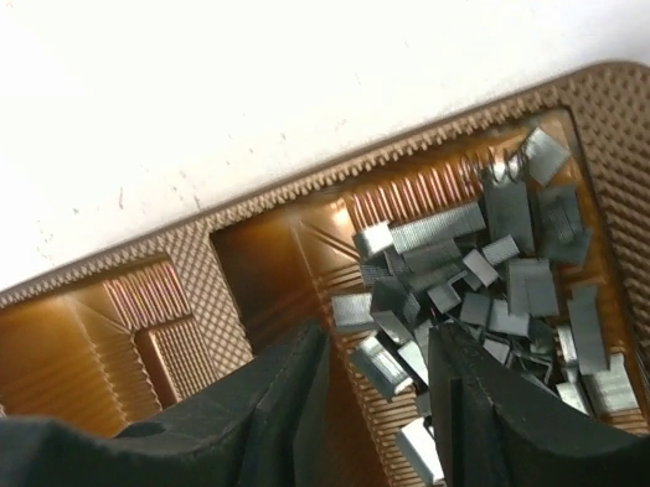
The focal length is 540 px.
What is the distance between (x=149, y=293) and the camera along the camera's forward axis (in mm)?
220

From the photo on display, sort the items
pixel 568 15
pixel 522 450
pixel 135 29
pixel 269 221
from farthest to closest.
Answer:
pixel 135 29, pixel 269 221, pixel 568 15, pixel 522 450

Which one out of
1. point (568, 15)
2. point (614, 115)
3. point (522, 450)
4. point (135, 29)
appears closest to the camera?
point (522, 450)

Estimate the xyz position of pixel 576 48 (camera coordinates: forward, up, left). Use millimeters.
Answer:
(144, 54, -70)

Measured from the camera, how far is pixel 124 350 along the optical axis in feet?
0.757

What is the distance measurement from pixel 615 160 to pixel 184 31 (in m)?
0.150

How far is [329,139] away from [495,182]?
5.8 centimetres

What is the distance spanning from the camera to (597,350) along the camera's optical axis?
143 mm

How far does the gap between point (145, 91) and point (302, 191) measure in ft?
0.332

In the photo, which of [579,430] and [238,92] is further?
[238,92]

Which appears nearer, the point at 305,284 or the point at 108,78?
the point at 305,284

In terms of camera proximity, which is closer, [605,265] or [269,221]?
[605,265]

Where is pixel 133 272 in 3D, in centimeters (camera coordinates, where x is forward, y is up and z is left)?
(21.4, -1.1, 7.2)

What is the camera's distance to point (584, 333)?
0.144m

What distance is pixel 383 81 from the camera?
169mm

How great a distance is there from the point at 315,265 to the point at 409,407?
5.8cm

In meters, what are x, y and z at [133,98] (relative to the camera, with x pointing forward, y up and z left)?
(0.209, 0.053, 0.070)

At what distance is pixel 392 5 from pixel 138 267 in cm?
12.6

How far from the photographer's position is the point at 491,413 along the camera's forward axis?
0.257 ft

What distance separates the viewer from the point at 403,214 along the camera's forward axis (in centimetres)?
16.9

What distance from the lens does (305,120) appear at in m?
0.183

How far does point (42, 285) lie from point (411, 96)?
0.131 meters

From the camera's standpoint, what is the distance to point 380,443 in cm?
18.7
